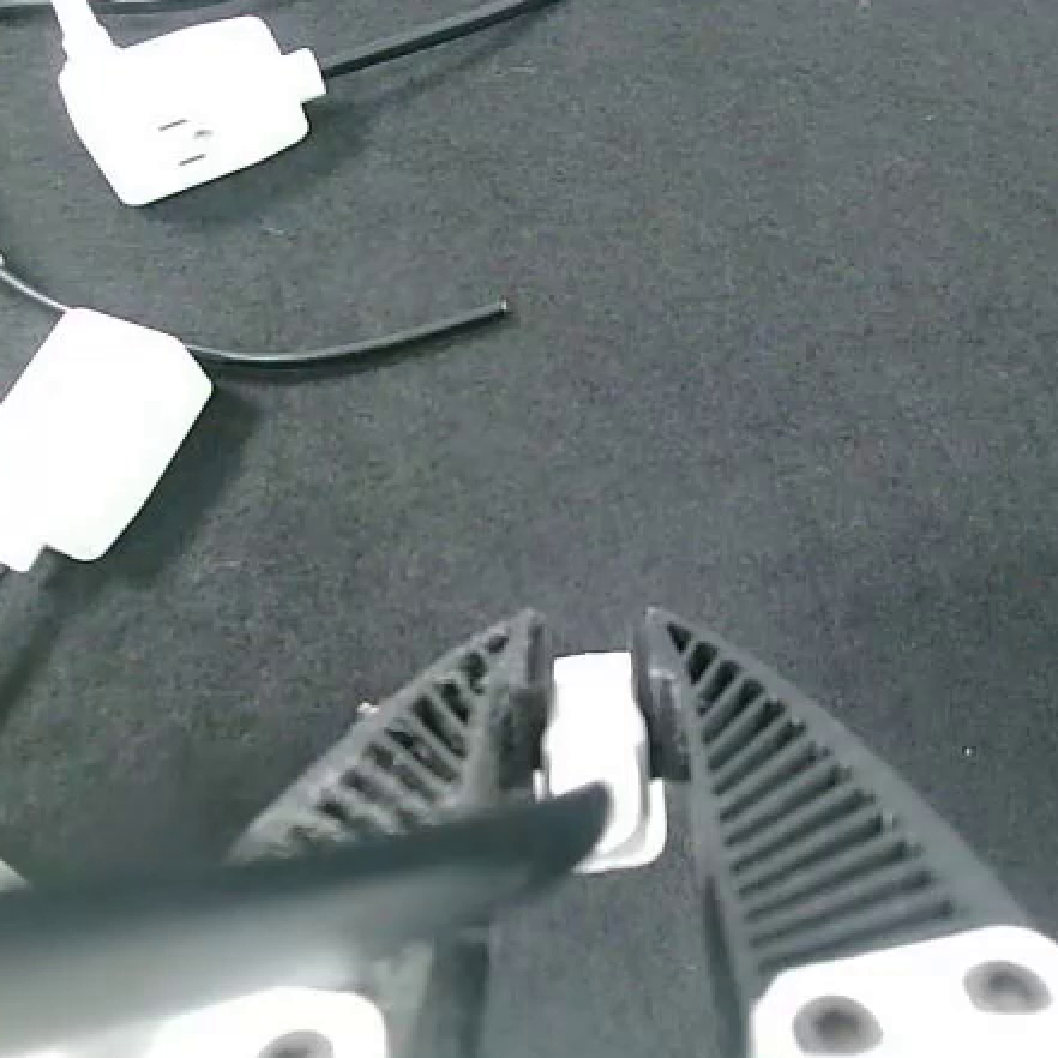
Query: Is the angled white plug near 75,449 thinner than 7.8 centimeters across? Format: JSON
Result: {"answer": true}
Query: Move the angled white plug near 75,449, not the camera: which way, horizontally, gets it centred in the image? Format: JSON
Result: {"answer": "right"}
Query: Which way in the image, up or down, should the robot move the angled white plug near 75,449 to put it at the small white plug near 178,109? Format: JSON
Result: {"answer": "up"}
Query: In this wrist photo, which way must the small white plug near 178,109 be shifted sideways to sit at the horizontal centre? Format: JSON
Result: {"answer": "right"}
